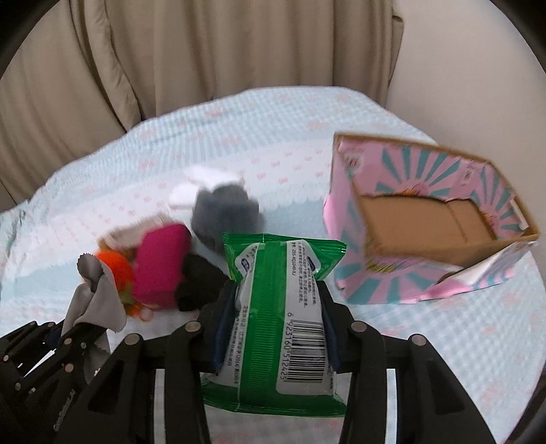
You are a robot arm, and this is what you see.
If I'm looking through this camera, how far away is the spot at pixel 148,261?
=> 20.6cm
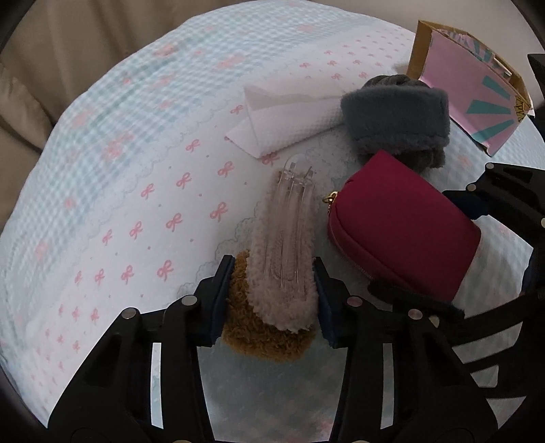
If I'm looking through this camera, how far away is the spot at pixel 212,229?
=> 15.4cm
